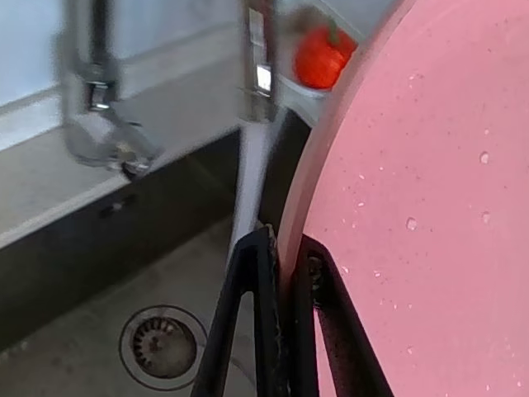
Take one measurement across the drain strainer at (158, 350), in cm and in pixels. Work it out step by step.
Actual span ≈ 11.4 cm
Edges: (147, 386), (174, 306)
Span in the image = √((174 - 147)² + (386 - 306)²) = 84 px
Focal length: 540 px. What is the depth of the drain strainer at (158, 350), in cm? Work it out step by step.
Depth = focal length · actual span / span in the image = 540 · 11.4 / 84 = 73.3 cm
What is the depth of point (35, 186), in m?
0.537
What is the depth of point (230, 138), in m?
0.647
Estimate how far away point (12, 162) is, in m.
0.544
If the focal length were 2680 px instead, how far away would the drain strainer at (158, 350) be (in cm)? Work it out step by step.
Depth = focal length · actual span / span in the image = 2680 · 11.4 / 84 = 363.7 cm
